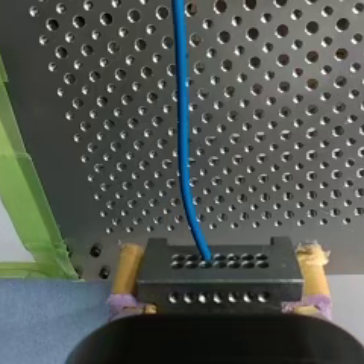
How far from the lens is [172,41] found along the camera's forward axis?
328mm

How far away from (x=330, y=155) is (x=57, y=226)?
258 millimetres

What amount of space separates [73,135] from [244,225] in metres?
0.167

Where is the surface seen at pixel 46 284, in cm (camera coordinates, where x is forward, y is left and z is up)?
(50.7, 14.7, -11.2)

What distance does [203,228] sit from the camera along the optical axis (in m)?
0.419

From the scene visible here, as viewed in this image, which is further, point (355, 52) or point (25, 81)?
point (25, 81)

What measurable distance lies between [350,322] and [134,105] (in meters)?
0.326

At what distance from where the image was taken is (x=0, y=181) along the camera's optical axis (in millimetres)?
417

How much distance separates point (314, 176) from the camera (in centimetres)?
37.5

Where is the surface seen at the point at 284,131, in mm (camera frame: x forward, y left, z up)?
(357, -81, 40)

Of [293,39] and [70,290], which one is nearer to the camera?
[293,39]

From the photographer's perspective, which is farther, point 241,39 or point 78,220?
point 78,220

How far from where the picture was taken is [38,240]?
0.454 m

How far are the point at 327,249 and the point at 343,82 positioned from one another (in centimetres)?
16.2

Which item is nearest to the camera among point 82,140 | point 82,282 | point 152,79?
point 152,79

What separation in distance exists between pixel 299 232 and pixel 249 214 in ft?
0.164

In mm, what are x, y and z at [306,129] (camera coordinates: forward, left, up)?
(350, -97, 41)

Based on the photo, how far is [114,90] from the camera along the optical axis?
0.353 m

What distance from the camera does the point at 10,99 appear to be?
0.369m

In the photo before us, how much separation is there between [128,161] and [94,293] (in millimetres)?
194

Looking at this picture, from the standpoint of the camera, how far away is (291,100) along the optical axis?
0.337 metres

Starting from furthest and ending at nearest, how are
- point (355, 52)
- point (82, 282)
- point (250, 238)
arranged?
point (82, 282), point (250, 238), point (355, 52)

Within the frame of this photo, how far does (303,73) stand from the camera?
32.4 cm
